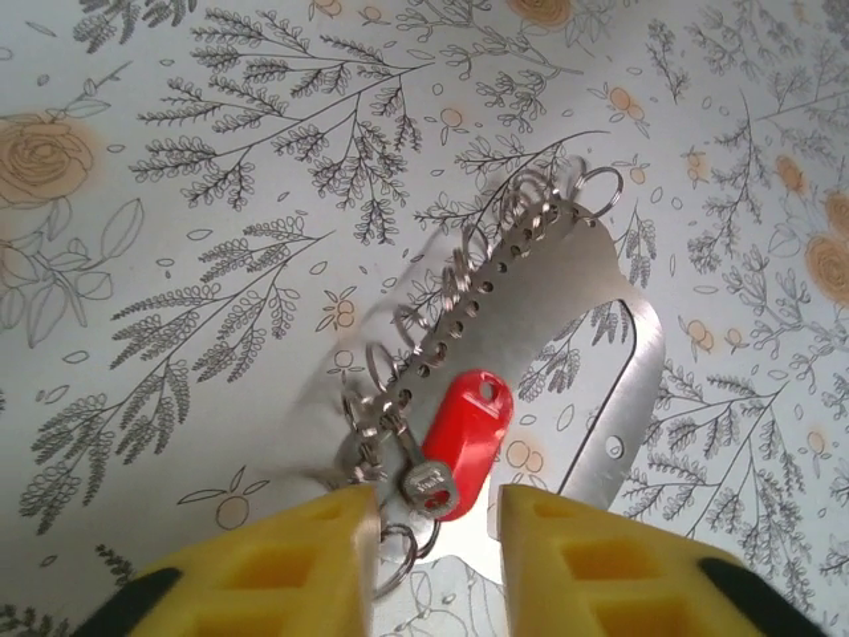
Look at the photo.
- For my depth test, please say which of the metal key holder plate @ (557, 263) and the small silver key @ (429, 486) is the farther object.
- The metal key holder plate is the more distant one.
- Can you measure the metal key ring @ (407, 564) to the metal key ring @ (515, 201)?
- The distance is about 13.5 cm.
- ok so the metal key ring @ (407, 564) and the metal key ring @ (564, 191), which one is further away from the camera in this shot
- The metal key ring @ (564, 191), by depth.
